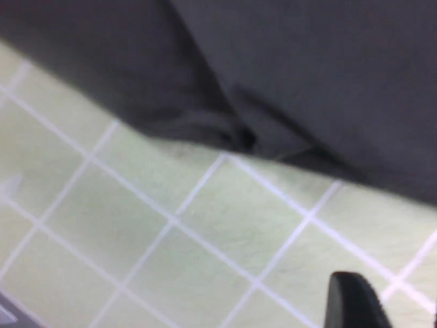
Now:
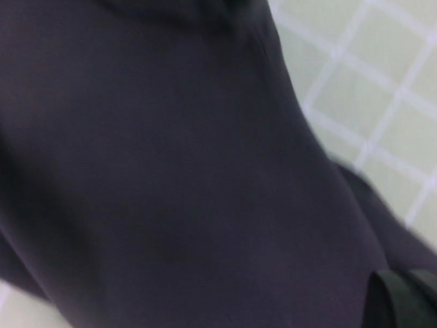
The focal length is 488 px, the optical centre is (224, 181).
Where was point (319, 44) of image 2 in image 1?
out of view
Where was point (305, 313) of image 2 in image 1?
out of view
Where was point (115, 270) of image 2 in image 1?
out of view
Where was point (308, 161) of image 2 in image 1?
out of view
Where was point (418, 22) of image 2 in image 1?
out of view
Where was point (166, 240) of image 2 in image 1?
out of view
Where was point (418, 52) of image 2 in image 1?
out of view
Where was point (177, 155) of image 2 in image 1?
out of view
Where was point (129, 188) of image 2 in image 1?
out of view
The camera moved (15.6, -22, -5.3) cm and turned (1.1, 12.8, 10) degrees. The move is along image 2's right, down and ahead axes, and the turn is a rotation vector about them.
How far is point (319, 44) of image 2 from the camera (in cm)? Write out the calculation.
Same point in image 1: out of view, so can't triangulate
Depth by eye ≈ 28.7 cm
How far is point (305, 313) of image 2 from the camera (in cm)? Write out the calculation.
Same point in image 1: out of view, so can't triangulate
Depth by eye ≈ 28.0 cm
